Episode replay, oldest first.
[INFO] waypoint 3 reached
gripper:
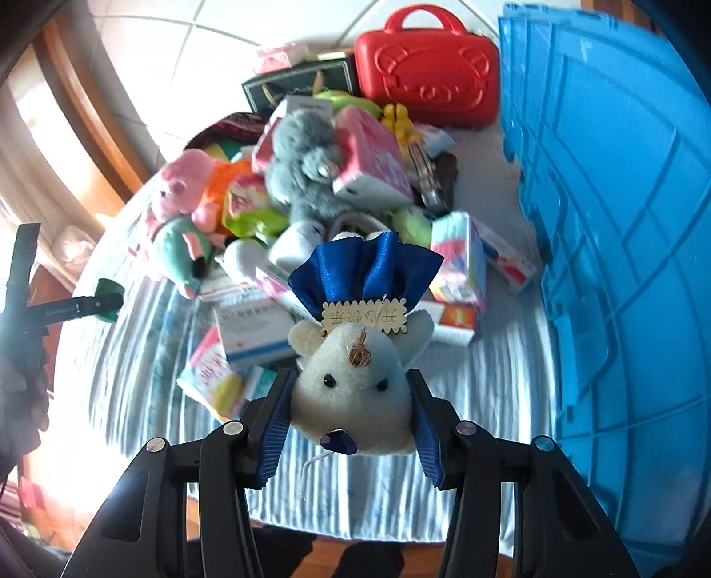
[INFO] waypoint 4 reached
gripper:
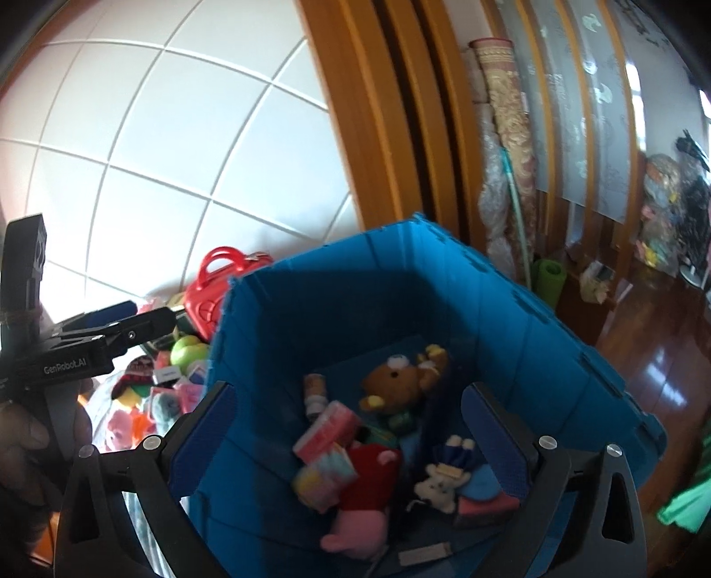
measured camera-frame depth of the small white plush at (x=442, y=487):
11.8 in
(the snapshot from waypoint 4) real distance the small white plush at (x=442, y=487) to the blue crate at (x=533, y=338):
9.1 in
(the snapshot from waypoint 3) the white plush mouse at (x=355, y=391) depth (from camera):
3.5 in
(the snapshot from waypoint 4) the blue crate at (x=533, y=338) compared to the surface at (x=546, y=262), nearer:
the blue crate at (x=533, y=338)
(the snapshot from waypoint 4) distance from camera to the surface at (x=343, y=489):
13.4 in
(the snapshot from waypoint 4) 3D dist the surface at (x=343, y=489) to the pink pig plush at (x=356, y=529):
2.7 in
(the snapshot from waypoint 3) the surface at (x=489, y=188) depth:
14.7 in
